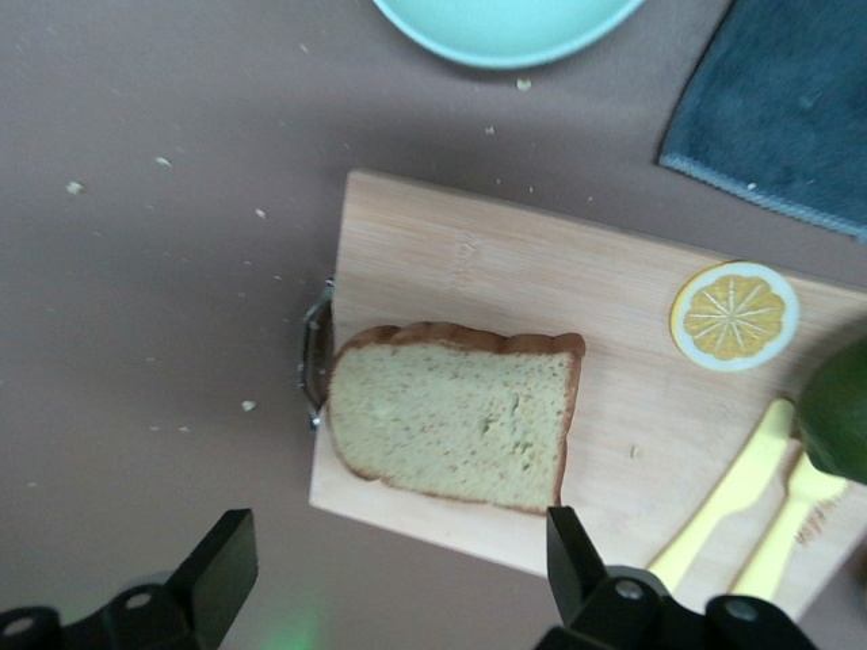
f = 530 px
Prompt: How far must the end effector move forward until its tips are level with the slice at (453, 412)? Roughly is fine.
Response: 13cm

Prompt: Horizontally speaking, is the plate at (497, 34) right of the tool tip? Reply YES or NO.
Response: YES

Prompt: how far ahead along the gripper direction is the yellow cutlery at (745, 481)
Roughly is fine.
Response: 12cm

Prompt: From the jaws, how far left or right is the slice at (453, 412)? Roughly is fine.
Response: 2cm right

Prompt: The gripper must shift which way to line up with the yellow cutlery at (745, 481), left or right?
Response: right

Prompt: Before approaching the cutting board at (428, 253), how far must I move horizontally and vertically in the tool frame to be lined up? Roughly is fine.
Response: 1cm right, 8cm up

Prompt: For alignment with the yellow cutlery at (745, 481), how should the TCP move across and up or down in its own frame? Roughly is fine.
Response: 19cm right, 4cm down

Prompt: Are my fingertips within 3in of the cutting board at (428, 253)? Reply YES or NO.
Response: NO

